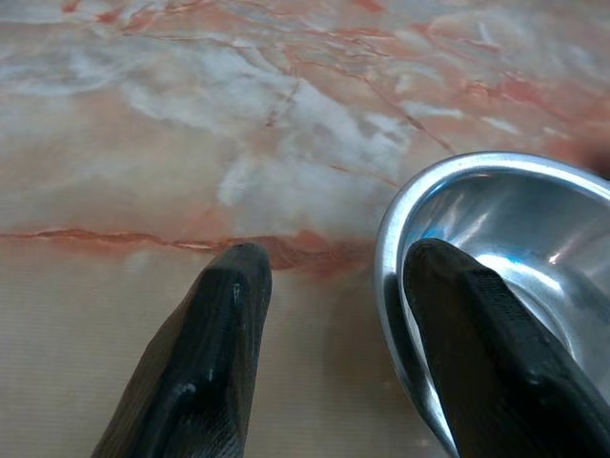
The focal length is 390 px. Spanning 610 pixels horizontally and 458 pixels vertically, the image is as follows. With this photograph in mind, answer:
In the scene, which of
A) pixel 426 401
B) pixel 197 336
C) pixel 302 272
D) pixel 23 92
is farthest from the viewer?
pixel 23 92

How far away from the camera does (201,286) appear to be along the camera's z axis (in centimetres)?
7.1

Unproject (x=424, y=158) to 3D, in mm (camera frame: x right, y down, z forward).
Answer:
(58, -35, 193)

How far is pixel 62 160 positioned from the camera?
0.165 meters

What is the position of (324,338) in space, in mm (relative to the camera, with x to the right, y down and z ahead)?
(5, 37, 131)

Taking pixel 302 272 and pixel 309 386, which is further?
pixel 302 272

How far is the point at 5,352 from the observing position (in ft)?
0.386

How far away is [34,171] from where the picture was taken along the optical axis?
0.524 feet

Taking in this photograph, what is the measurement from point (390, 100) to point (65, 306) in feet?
0.608

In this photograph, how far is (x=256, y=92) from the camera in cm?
20.8

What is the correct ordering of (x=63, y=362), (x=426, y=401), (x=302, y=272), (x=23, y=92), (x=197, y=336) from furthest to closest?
(x=23, y=92)
(x=302, y=272)
(x=63, y=362)
(x=426, y=401)
(x=197, y=336)

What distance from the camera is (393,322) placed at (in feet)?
0.347

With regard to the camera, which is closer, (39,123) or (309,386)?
(309,386)

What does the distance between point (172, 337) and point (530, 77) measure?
28.8 cm

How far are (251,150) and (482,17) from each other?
24.4cm

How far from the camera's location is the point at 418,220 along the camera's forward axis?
146 millimetres

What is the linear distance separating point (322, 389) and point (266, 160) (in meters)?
0.104

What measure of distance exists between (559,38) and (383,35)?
15.1 cm

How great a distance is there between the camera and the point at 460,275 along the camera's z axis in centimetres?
7.5

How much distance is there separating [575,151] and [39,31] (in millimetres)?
306

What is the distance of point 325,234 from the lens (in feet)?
0.526

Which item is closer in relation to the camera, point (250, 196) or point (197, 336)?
point (197, 336)

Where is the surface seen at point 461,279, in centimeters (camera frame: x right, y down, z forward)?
(2.9, 1.0, 7.4)
